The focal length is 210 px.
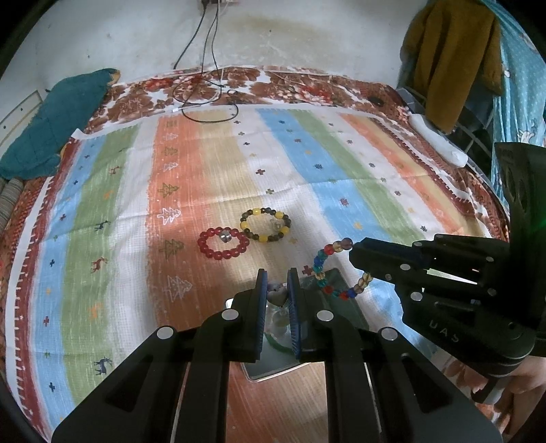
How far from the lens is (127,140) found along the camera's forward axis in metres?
0.434

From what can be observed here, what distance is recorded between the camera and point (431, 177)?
58.6 centimetres

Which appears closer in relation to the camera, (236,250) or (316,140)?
(236,250)

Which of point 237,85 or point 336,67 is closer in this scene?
point 237,85

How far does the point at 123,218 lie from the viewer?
298mm

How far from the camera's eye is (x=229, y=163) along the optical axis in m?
0.428

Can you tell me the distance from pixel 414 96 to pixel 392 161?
85.0 centimetres

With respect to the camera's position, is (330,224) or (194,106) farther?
(194,106)

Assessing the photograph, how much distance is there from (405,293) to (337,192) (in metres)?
0.350

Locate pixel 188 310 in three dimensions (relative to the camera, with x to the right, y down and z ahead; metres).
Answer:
(-0.113, 0.109, 0.235)

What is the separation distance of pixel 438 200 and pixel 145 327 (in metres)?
0.762

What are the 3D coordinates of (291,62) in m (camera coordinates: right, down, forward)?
(0.074, -0.812, 0.816)

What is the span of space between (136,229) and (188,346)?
30.7 centimetres

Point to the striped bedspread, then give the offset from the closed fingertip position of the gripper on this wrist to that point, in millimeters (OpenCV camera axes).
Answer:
(204, 163), offset (-154, -168, 287)

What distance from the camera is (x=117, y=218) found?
29.7cm

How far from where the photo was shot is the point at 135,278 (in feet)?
0.800

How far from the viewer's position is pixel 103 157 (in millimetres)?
385

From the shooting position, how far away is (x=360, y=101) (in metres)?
0.854
